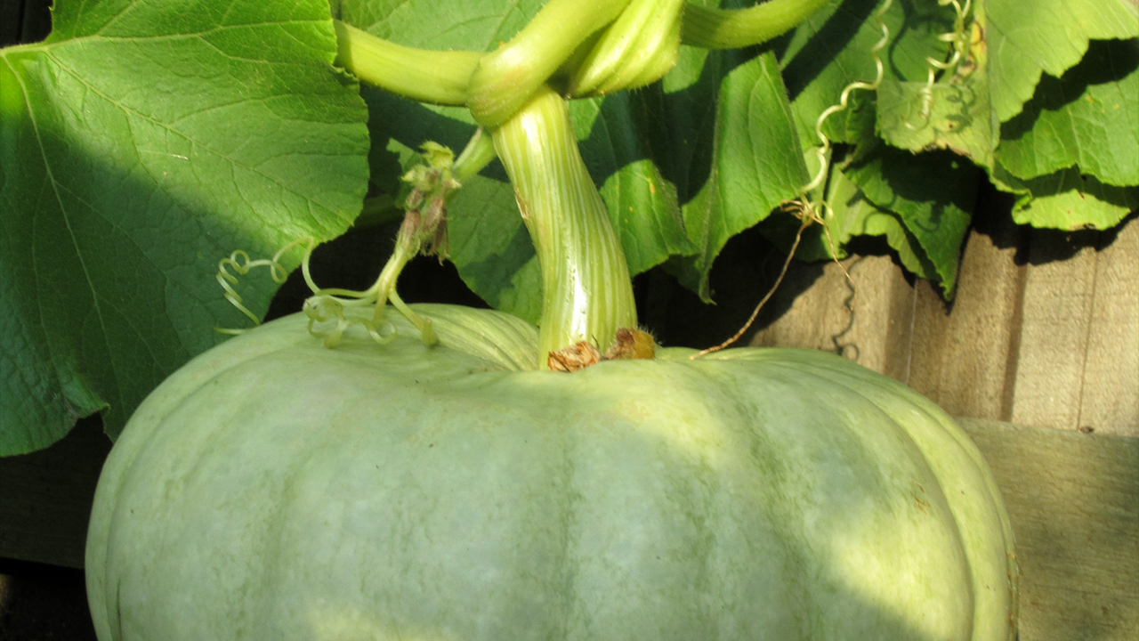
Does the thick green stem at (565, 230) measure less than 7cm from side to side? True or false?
true

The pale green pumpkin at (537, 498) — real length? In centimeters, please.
25.3cm

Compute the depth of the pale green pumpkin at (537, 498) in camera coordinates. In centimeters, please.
31.1cm

